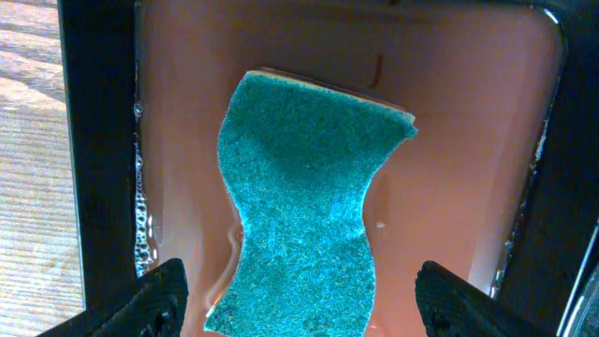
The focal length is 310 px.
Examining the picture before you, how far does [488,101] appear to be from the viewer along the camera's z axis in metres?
0.129

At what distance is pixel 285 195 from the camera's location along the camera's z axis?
12.0 centimetres

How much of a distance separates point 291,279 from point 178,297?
4.7 cm

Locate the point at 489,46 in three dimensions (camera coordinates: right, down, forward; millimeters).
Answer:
(78, -50, 124)

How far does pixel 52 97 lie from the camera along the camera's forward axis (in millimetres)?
147

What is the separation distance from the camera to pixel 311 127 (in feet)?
0.374

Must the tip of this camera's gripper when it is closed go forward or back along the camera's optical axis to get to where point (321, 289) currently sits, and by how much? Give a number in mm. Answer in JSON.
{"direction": "forward", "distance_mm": 33}

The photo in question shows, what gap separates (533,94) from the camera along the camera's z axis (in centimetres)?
12.7

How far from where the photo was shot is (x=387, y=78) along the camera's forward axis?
0.130 metres

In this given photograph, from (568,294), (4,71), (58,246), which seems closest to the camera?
(568,294)

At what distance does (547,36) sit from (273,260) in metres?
0.144

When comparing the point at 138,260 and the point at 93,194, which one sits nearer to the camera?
the point at 93,194

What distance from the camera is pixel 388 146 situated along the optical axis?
11.7 centimetres

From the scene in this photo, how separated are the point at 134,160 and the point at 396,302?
0.146 meters

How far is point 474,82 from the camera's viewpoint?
128 millimetres

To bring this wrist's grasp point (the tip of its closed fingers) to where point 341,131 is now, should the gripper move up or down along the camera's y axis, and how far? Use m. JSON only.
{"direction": "up", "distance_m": 0.048}

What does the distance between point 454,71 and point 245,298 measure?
131mm

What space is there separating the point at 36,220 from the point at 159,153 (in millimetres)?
88

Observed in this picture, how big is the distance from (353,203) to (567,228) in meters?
0.085

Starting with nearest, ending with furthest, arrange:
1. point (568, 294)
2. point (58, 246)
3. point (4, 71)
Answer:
point (568, 294)
point (4, 71)
point (58, 246)

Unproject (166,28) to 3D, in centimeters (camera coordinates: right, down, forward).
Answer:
(-5.8, -6.0, 12.8)

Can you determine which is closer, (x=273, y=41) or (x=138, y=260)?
(x=273, y=41)

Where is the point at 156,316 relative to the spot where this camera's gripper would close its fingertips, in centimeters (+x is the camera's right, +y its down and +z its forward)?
(-4.0, 0.8, -1.0)

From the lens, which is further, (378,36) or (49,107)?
(49,107)

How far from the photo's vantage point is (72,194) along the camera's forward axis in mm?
158

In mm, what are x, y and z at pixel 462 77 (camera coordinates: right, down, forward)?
(68, -39, 128)

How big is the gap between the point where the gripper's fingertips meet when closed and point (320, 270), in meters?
0.034
